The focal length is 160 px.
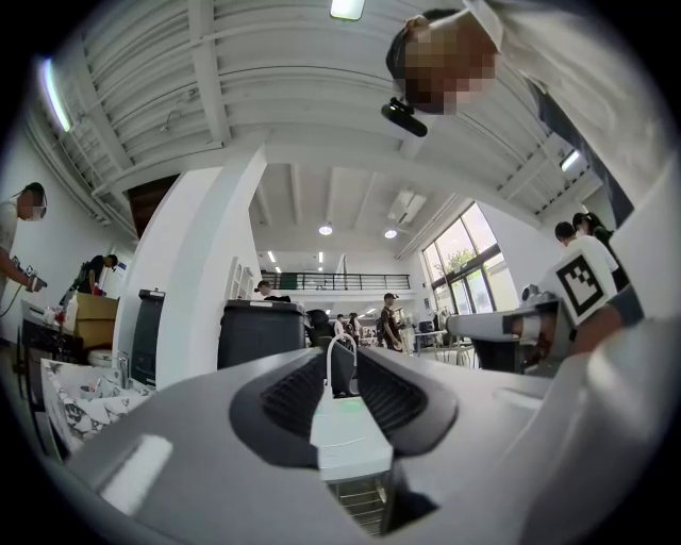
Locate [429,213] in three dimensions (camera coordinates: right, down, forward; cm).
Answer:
(334.4, -219.4, 554.9)

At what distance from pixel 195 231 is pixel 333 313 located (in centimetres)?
624.0

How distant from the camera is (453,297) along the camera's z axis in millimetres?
5167

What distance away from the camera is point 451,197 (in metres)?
4.40

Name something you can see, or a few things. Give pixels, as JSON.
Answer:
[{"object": "faucet", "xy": [123, 372]}]

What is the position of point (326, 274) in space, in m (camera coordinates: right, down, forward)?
(-0.648, 0.149, 6.410)

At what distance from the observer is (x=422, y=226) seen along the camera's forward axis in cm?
591.6

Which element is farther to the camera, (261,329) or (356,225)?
(356,225)

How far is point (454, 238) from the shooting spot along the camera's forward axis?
5.22 meters

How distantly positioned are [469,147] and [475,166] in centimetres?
32.1

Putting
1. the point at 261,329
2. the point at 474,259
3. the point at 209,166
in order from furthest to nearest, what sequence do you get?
the point at 474,259
the point at 209,166
the point at 261,329

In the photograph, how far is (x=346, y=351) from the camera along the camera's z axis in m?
1.00

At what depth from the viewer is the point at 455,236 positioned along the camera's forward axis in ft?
16.93

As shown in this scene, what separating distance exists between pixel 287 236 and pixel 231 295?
5075 millimetres

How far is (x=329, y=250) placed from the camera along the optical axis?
6692mm

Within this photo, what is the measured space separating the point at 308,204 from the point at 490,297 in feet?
23.35

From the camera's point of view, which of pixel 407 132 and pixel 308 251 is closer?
pixel 407 132

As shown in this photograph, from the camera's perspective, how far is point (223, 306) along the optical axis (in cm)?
83.0
